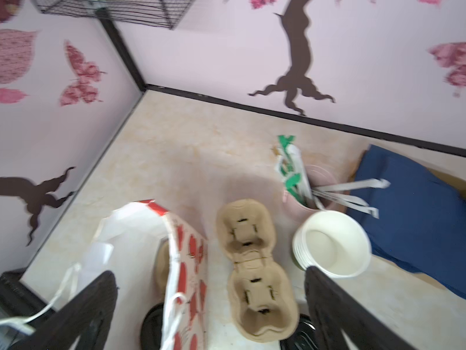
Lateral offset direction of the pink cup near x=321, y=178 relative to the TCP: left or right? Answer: Right
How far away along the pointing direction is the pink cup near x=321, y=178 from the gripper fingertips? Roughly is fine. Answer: 32 centimetres
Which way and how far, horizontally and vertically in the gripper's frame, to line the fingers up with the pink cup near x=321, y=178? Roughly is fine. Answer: Right 24 centimetres, down 13 centimetres
